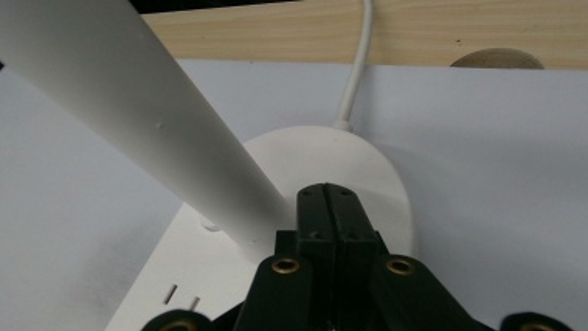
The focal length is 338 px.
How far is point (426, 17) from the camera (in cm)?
23.0
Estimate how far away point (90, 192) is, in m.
0.23
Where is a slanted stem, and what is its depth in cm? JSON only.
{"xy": [156, 117], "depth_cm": 6.7}
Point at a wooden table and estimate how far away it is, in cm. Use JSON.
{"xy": [427, 30], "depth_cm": 22.4}
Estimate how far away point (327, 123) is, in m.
0.18
